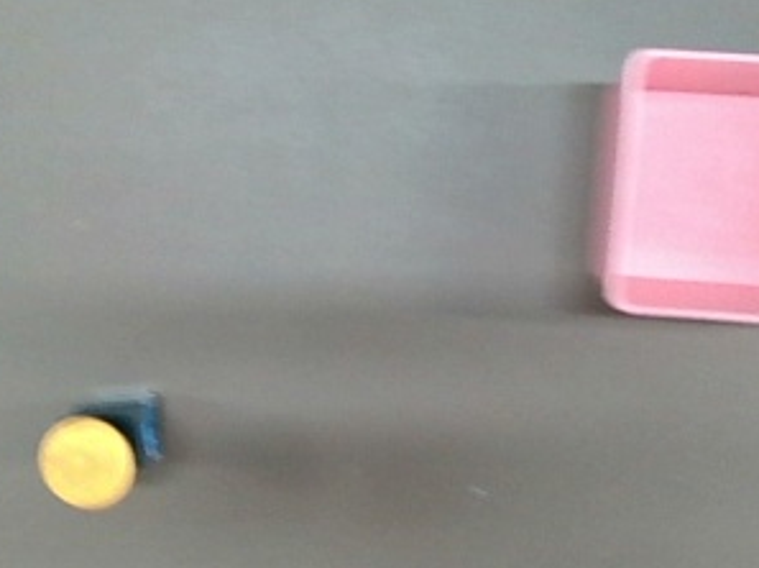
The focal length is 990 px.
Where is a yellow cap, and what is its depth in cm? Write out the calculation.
Pixel: (88, 461)
Edge pixels: (39, 464), (134, 464)
Size in pixels = 134 - 39 = 95 px
Real size ≈ 4.1 cm
Distance = focal length · real size / size in pixels = 990 · 4.1 / 95 = 42.7 cm
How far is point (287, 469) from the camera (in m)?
0.497
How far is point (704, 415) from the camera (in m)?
0.483
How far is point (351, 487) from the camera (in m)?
0.496
